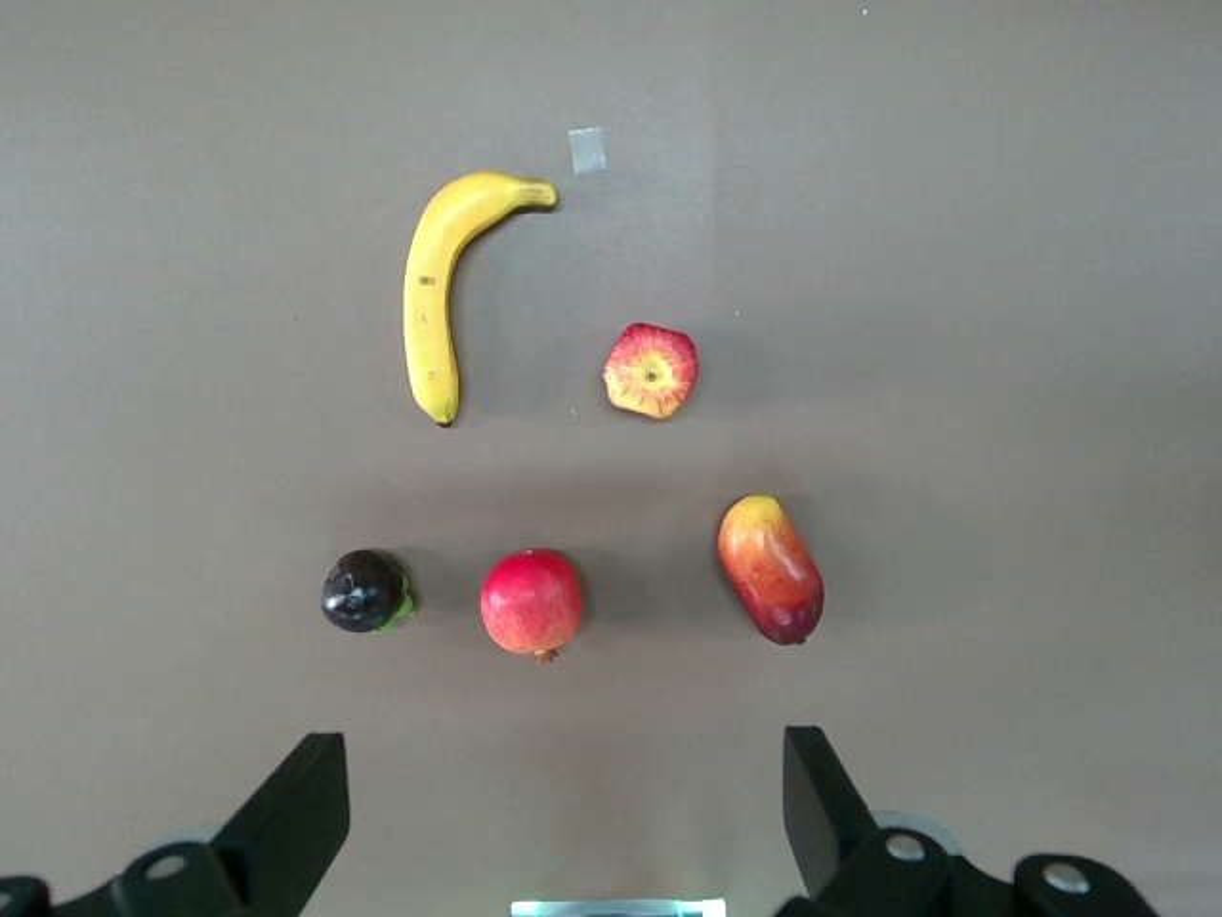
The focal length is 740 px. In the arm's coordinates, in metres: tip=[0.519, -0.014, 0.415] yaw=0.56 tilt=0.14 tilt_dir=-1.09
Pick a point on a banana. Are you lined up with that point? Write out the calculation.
Banana: pixel (478, 199)
Spot straight below the gripper: (609, 426)
Offset right in the image ≈ -0.086 m
Offset up in the image ≈ 0.165 m
Image right, in the arm's axes = (cos(yaw), sin(yaw)) = (cos(0.56), sin(0.56)) = (0.847, 0.531)
Image up, in the arm's axes = (-sin(yaw), cos(yaw)) = (-0.531, 0.847)
Move = offset right · image right + offset up · image up = -0.086 · (0.847, 0.531) + 0.165 · (-0.531, 0.847) = (-0.160, 0.094) m
Goal = tip + move = (0.519, -0.014) + (-0.160, 0.094) = (0.359, 0.080) m
Length of the move = √((-0.160)² + 0.094²) = 0.186 m
Lined up (within 0.02 m)? 0.186 ≥ 0.02, so no
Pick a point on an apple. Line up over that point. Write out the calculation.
Apple: pixel (652, 371)
Spot straight below the gripper: (609, 426)
Offset right in the image ≈ 0.032 m
Offset up in the image ≈ 0.047 m
Image right, in the arm's axes = (cos(yaw), sin(yaw)) = (cos(0.56), sin(0.56)) = (0.847, 0.531)
Image up, in the arm's axes = (-sin(yaw), cos(yaw)) = (-0.531, 0.847)
Move = offset right · image right + offset up · image up = 0.032 · (0.847, 0.531) + 0.047 · (-0.531, 0.847) = (0.002, 0.057) m
Goal = tip + move = (0.519, -0.014) + (0.002, 0.057) = (0.521, 0.043) m
Length of the move = √(0.002² + 0.057²) = 0.057 m
Lined up already (within 0.02 m)? 0.057 ≥ 0.02, so no
